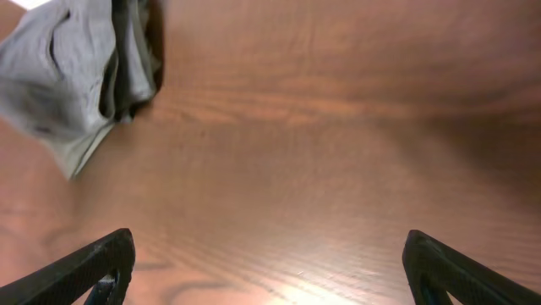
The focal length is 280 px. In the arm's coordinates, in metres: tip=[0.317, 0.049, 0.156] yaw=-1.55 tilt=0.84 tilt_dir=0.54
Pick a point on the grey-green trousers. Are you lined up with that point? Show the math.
Grey-green trousers: at (76, 76)
Where the gripper would land if lowered straight down: (361, 238)
Offset right in the picture ≈ -0.370 m
Offset up in the picture ≈ 0.218 m
Picture right, in the arm's axes = (cos(yaw), sin(yaw)) = (cos(-1.55), sin(-1.55)) = (0.021, -1.000)
Picture up, in the arm's axes = (-sin(yaw), cos(yaw)) = (1.000, 0.021)
Move = offset right × picture right + offset up × picture up = -0.370 × (0.021, -1.000) + 0.218 × (1.000, 0.021) = (0.210, 0.375) m
Goal = tip + move = (0.317, 0.049) + (0.210, 0.375) = (0.527, 0.424) m
Length of the move = √(0.210² + 0.375²) = 0.430 m
Lined up (within 0.02 m)? 0.430 ≥ 0.02, so no
